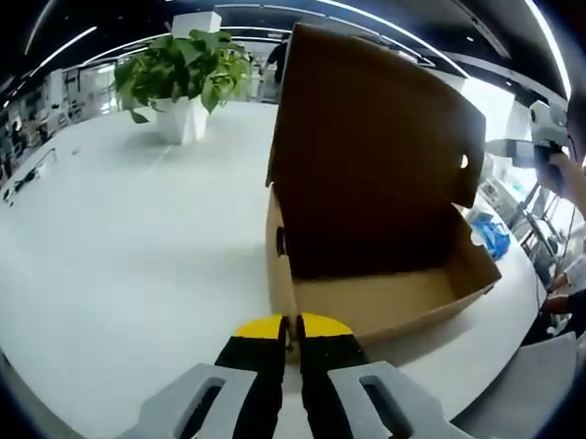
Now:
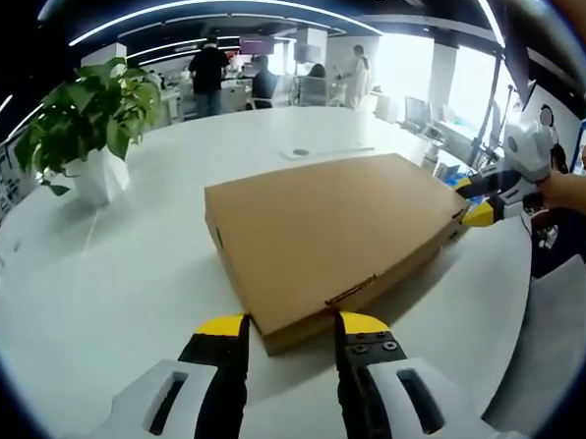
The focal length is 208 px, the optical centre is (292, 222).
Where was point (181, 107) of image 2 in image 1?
[262, 90]
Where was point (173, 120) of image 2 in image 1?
[251, 99]
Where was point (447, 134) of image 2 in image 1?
[502, 194]
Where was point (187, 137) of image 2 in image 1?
[263, 117]
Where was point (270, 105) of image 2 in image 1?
hidden
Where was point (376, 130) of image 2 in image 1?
hidden
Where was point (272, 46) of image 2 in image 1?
hidden
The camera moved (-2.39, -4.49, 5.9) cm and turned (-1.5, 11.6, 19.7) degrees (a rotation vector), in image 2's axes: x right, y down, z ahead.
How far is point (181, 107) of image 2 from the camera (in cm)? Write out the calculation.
Match in image 1: (262, 90)
Lens distortion: too large to triangulate
Depth ≈ 226.7 cm
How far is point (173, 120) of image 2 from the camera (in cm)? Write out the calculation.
Match in image 1: (251, 99)
Lens distortion: too large to triangulate
Depth ≈ 242.0 cm
